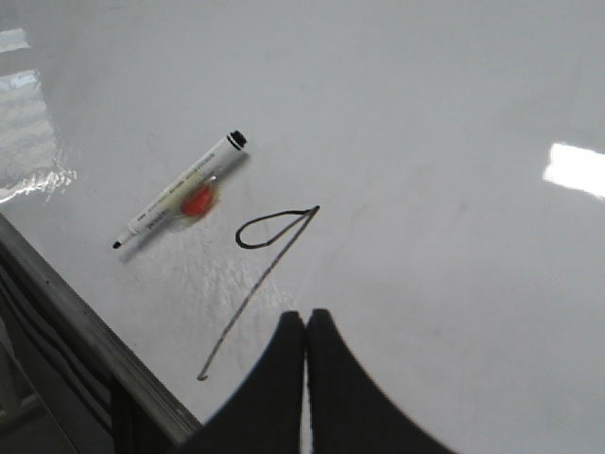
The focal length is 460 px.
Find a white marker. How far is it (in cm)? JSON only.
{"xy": [223, 155], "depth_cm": 37.1}
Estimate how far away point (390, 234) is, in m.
0.300
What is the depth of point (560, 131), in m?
0.276
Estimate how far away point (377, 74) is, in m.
0.350
